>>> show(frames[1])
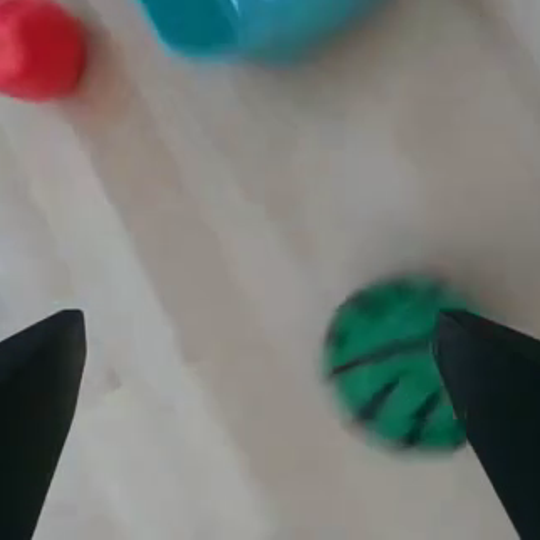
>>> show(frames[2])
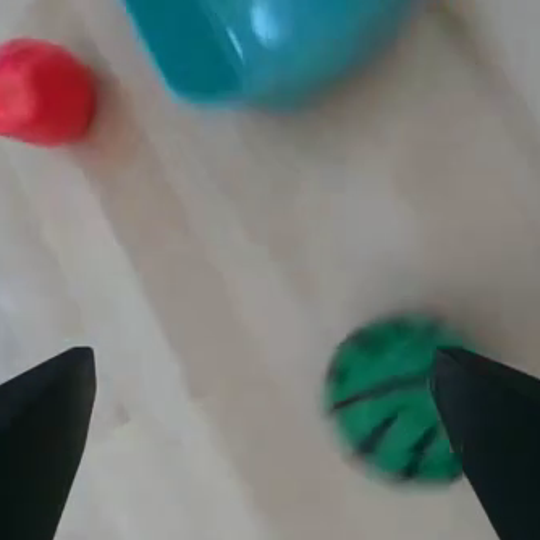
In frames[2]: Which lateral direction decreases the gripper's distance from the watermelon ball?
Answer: right
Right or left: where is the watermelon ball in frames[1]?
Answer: right
